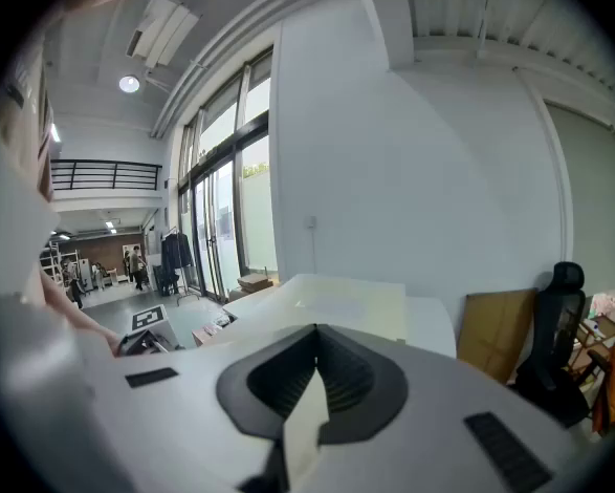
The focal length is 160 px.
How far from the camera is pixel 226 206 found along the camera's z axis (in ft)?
7.52

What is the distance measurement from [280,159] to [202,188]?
2.27 metres

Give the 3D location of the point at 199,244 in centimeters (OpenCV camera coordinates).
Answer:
(-227.1, -3.2, 300.5)

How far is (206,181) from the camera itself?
2578 mm

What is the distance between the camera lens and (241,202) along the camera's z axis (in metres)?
2.11

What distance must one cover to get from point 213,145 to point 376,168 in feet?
10.25

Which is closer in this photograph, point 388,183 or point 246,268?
point 388,183

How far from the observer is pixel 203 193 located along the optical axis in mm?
2639

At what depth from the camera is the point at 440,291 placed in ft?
2.53

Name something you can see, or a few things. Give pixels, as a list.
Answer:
- board [338, 297]

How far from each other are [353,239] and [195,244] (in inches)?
131.84

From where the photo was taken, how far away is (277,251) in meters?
1.39

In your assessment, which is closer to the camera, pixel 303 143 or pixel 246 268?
pixel 303 143

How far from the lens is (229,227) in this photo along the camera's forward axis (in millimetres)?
2295

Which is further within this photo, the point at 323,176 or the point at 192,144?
the point at 192,144

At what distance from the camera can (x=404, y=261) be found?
88.0cm

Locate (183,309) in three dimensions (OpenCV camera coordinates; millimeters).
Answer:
(-2369, 1197, 2501)

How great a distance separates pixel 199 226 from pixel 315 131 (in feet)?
9.69
